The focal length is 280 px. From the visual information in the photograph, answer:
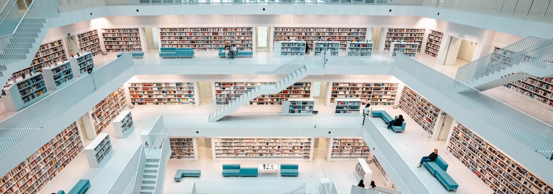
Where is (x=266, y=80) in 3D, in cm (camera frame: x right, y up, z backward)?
(-51, 85, -1395)

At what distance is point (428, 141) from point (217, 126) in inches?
360

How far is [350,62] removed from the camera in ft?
42.9

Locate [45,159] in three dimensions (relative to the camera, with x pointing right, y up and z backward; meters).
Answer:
(-7.58, -2.04, -9.08)

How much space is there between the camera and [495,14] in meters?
9.49

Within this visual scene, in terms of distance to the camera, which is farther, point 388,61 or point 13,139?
point 388,61

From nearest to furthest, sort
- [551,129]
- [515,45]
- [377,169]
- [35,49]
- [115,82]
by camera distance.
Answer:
[551,129], [35,49], [515,45], [115,82], [377,169]

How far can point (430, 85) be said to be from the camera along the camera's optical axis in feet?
34.4

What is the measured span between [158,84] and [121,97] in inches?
74.3

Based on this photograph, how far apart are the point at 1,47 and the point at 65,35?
5.26 metres

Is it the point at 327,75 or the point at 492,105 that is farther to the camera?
the point at 327,75

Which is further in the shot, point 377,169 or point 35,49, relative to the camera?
point 377,169

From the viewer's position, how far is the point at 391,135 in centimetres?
1210

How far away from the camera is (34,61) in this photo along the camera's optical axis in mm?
10258

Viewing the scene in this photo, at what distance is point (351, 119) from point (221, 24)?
828cm

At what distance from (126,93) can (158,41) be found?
3212 millimetres

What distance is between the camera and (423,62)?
1382 centimetres

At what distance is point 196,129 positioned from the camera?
12328mm

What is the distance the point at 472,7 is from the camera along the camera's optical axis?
1062 cm

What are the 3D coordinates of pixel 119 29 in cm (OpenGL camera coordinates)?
(-829, 358, -1462)

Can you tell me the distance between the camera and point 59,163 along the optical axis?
382 inches

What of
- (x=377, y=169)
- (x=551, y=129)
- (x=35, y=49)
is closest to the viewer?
(x=551, y=129)

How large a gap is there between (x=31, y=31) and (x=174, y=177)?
25.2 feet
